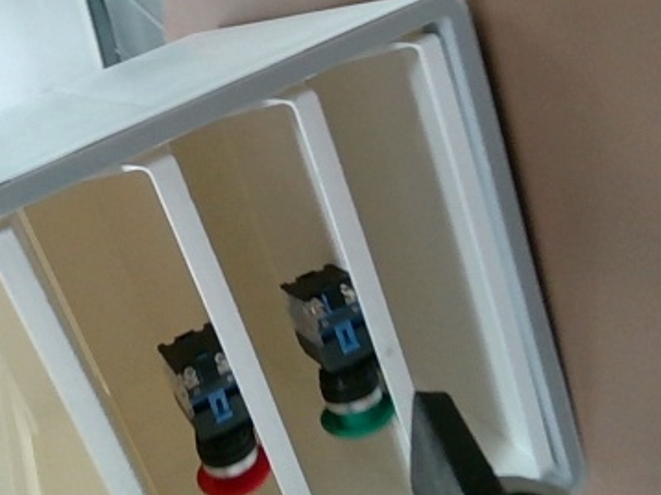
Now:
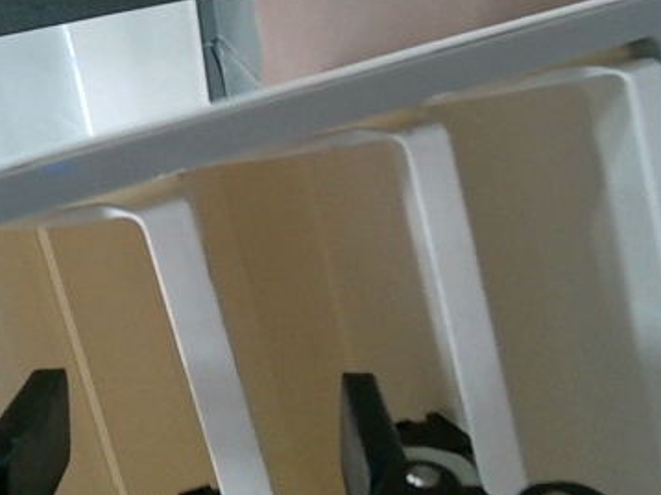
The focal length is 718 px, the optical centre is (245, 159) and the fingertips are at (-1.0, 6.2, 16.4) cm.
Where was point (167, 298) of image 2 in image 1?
[168, 214]
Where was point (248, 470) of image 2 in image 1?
[228, 314]
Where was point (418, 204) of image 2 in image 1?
[304, 139]
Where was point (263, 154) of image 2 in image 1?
[213, 121]
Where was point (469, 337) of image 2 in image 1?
[343, 216]
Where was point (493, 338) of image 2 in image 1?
[356, 214]
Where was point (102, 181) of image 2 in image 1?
[127, 151]
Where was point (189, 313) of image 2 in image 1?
[182, 222]
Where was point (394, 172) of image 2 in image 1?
[288, 122]
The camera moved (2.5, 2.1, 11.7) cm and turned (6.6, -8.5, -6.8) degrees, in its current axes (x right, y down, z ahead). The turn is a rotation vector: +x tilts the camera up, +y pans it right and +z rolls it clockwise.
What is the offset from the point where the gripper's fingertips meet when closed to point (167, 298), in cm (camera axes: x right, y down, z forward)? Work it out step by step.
In image 1: (168, 214)
Lens distortion: small
Without the rotation = (168, 214) rotated by (-6.6, 8.5, 6.8) degrees = (263, 294)
Parallax in x = 263 − 167 = 96 px
Pixels from centre = 263 − 245 = 18 px
Depth = (focal length × move right − pixels from centre × move ahead) / parallax = (718 × 2.5 − 18 × 11.7) / 96 = (1795 − 210.6) / 96 = 1584.4 / 96 = 16.5 cm
Right of the camera = (x − centre x) × depth / focal length = (167 − 245) × 16.5 / 718 = -1.8 cm
Down from the camera = (y − centre y) × depth / focal length = (298 − 159) × 16.5 / 718 = 3.2 cm
From the fingertips = (right, down, depth) − fingertips = (-1.8, 3.2, 16.5) − (-1.0, 6.2, 16.4) = (-0.8, -3.0, 0.1) cm
Between the fingers? no
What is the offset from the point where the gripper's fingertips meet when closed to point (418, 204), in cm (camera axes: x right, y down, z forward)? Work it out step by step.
In image 1: (304, 139)
Lens distortion: small
Without the rotation = (304, 139) rotated by (-6.6, 8.5, 6.8) degrees = (411, 236)
Parallax in y = 236 − 204 = 32 px
Pixels from centre = 236 − 159 = 77 px
Depth = (focal length × move down − pixels from centre × move ahead) / parallax = (718 × 2.1 − 77 × 11.7) / 32 = (1507.8 − 900.9) / 32 = 606.9 / 32 = 19.0 cm
Right of the camera = (x − centre x) × depth / focal length = (418 − 245) × 19.0 / 718 = 4.6 cm
Down from the camera = (y − centre y) × depth / focal length = (204 − 159) × 19.0 / 718 = 1.2 cm
From the fingertips = (right, down, depth) − fingertips = (4.6, 1.2, 19.0) − (-1.0, 6.2, 16.4) = (5.6, -5.0, 2.6) cm
Between the fingers? no
